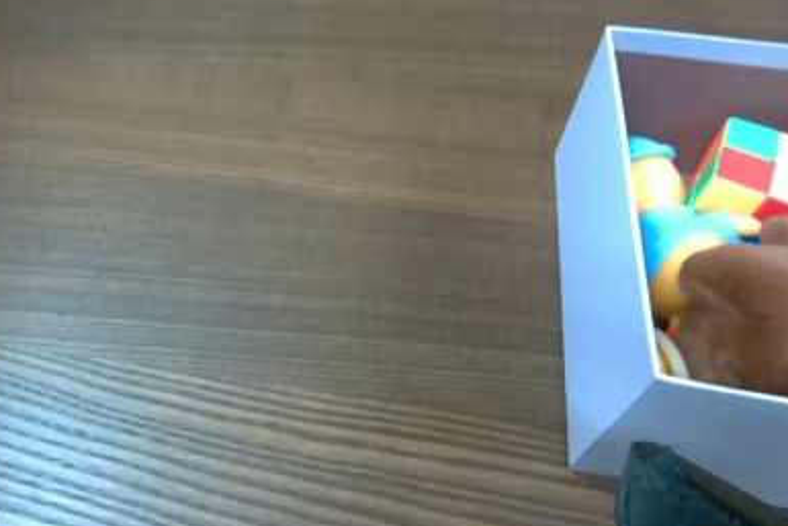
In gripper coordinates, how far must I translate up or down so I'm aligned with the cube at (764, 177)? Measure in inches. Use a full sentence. The TCP, moving up or down in the gripper's frame to center on the cube at (764, 177), needs to go 1.6 inches down.
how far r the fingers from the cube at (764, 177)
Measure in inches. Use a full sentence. Distance from the claw tips to the cube at (764, 177) is estimated at 12.6 inches.
